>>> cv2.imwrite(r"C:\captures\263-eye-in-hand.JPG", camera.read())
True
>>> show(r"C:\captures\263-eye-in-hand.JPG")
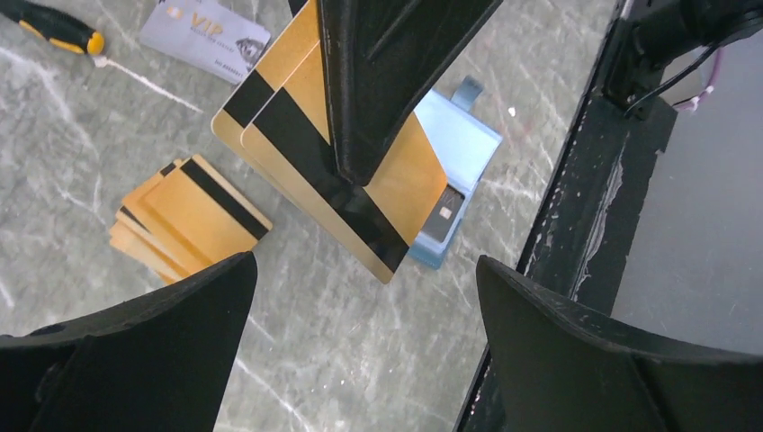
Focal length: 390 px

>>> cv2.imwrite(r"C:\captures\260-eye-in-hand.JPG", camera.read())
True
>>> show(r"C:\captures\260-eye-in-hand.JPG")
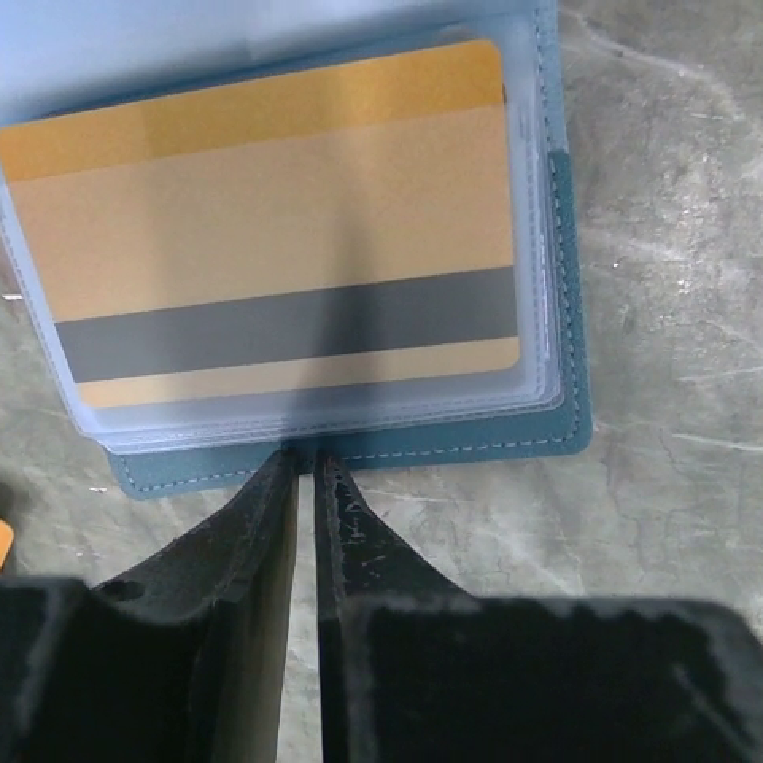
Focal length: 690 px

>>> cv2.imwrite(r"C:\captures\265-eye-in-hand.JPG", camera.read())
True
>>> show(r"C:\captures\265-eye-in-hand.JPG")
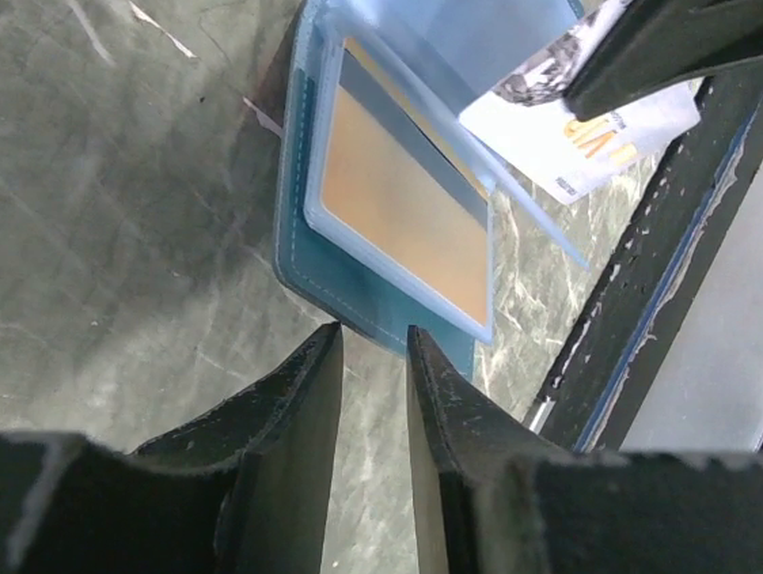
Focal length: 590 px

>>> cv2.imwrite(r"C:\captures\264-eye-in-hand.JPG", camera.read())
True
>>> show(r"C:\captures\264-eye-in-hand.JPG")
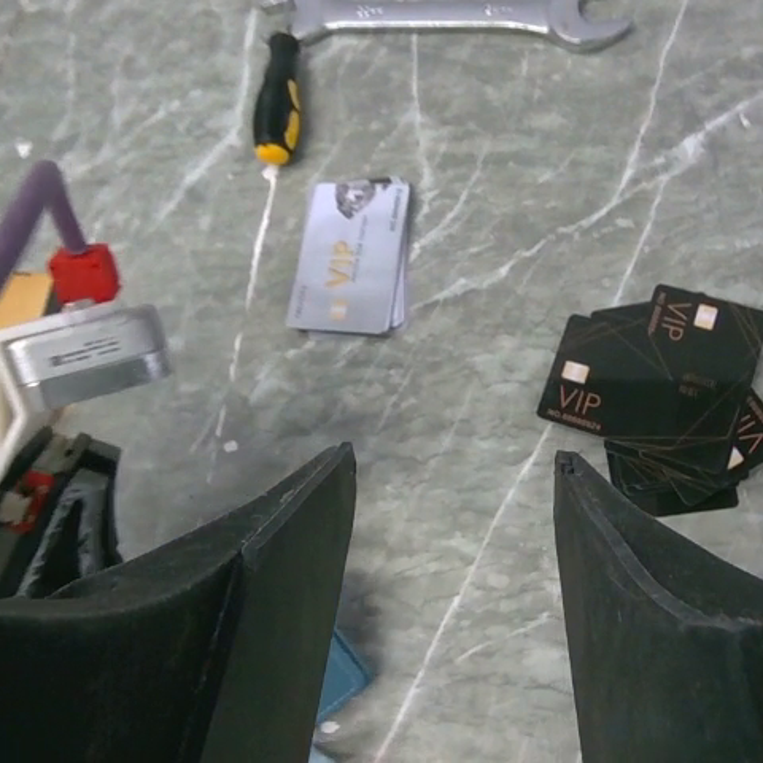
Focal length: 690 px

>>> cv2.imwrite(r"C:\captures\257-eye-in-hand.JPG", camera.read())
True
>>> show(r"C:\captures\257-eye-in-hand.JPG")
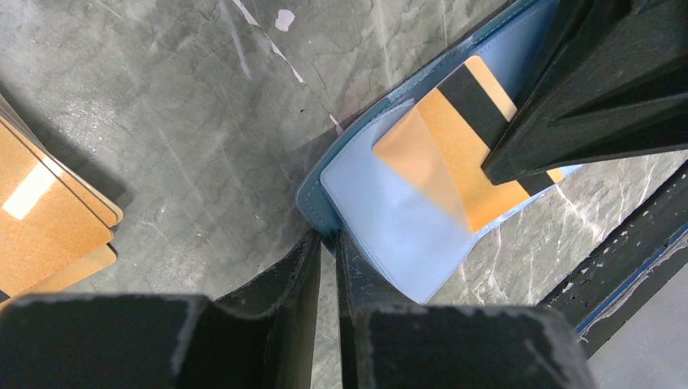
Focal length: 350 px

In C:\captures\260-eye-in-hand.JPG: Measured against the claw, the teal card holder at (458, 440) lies right.
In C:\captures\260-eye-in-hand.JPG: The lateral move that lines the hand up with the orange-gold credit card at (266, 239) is 0.2 inches to the left.
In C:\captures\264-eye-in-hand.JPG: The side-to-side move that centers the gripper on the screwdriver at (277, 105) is 4.2 inches to the left.
